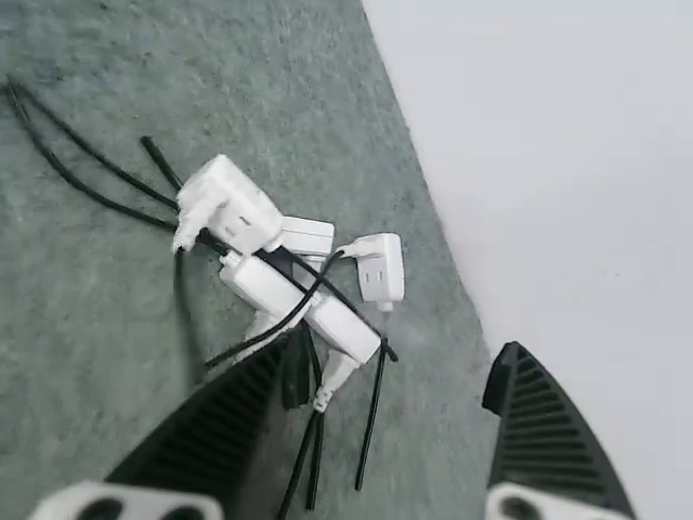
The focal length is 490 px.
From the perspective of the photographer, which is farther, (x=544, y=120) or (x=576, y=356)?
(x=576, y=356)

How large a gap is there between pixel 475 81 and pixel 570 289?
19.3 centimetres

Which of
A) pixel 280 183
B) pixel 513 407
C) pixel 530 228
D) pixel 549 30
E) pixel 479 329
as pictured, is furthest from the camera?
pixel 479 329

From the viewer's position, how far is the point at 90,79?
24.4 cm

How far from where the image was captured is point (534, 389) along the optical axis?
0.335 ft

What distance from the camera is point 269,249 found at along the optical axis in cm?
27.7

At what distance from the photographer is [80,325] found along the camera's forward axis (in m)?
0.230

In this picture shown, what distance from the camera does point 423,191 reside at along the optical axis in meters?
0.428

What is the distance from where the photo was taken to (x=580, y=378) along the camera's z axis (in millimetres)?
454

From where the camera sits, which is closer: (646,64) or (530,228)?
(646,64)

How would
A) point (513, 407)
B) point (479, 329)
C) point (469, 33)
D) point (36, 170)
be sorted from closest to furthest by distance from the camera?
point (513, 407) → point (36, 170) → point (469, 33) → point (479, 329)

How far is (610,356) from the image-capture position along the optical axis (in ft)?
1.405

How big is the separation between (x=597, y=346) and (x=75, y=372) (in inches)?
15.66

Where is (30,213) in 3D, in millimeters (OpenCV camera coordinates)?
(-147, -21, 221)

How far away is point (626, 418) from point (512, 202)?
22.4cm

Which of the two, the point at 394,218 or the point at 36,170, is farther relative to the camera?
the point at 394,218

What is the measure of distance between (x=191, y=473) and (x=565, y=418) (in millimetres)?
68

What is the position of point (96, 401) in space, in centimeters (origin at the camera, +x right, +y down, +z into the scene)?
(-12.4, 6.7, 23.2)

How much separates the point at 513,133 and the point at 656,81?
102 mm

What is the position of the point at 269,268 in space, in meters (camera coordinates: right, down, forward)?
(-0.050, 0.004, 0.275)

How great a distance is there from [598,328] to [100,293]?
1.257ft

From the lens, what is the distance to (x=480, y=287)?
0.472 m

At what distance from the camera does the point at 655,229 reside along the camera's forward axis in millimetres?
363
